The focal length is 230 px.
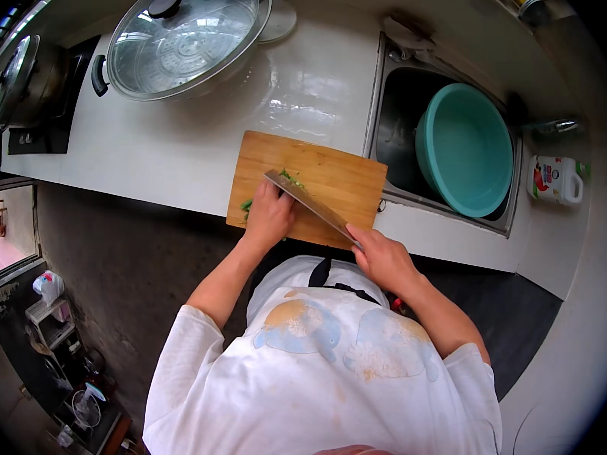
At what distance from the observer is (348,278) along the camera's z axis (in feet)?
1.385

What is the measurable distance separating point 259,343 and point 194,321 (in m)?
0.121

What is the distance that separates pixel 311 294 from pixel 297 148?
0.282 m

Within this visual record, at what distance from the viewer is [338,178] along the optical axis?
466 millimetres

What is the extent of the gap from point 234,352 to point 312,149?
0.385 meters

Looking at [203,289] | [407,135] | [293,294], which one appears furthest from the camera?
[407,135]

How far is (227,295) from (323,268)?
0.569 feet

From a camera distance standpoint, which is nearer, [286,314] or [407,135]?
[286,314]

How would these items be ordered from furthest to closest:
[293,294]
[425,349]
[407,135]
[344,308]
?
[407,135]
[293,294]
[344,308]
[425,349]

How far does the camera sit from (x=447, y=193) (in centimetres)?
50.0

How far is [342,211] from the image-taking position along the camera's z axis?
1.557 ft

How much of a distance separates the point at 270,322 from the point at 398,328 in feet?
0.528

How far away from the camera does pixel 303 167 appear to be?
45.1cm

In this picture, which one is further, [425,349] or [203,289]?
[203,289]

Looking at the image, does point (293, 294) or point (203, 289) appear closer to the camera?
point (293, 294)

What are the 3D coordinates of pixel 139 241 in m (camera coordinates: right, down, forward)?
(-1.024, 0.090, 1.195)

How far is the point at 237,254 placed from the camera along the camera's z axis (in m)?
0.392

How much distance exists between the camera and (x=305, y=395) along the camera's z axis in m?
0.179

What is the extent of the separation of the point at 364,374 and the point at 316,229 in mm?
315

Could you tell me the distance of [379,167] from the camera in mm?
468

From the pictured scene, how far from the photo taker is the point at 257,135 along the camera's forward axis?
1.388ft

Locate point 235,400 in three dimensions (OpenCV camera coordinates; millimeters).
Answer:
(-63, 167, 171)

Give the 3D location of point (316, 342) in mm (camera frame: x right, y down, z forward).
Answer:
(15, 126, 232)
